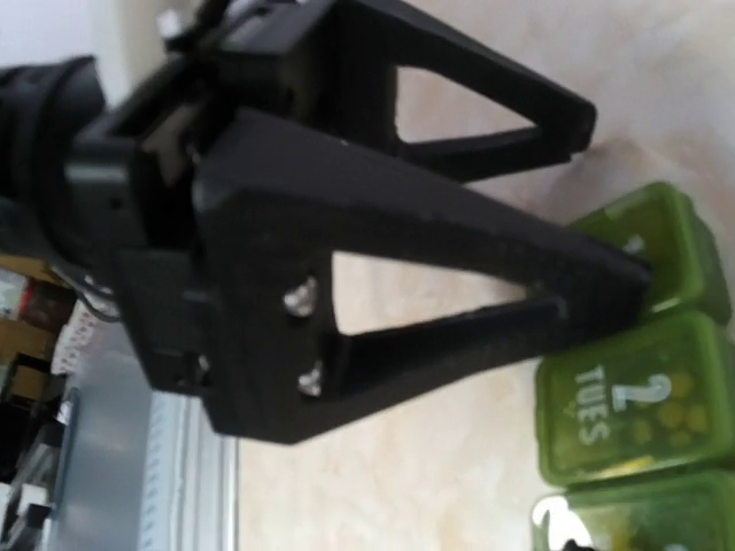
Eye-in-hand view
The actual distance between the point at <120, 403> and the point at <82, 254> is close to 40.4 centimeters.
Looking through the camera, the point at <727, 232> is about 12.0 centimeters away.
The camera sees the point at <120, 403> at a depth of 49.5 centimeters.
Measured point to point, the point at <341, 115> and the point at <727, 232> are 10.8 centimeters apart.
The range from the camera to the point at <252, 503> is 25.1 centimeters.
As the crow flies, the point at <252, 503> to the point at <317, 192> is 20.8 centimeters.
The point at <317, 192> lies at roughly 8.3 centimeters from the camera.
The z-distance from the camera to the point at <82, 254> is 13.8 centimeters.
